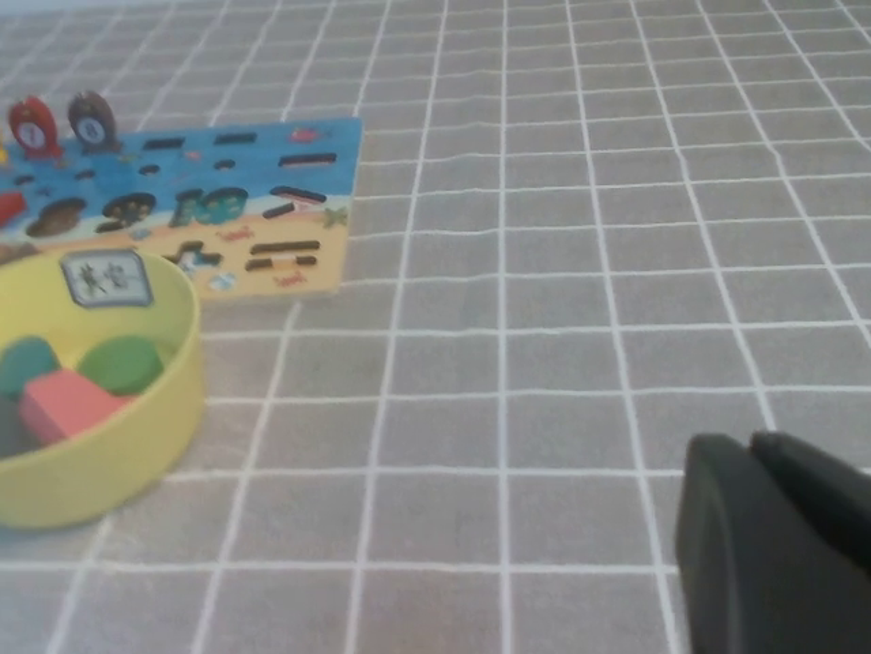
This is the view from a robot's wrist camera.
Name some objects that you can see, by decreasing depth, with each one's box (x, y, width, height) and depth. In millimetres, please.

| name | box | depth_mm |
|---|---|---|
| red toy figure | [8, 97, 55, 61] | 505 |
| blue beach puzzle board | [0, 117, 362, 181] | 442 |
| green round block | [76, 337, 87, 58] | 339 |
| red block | [19, 369, 113, 77] | 297 |
| yellow round bowl | [0, 253, 204, 276] | 275 |

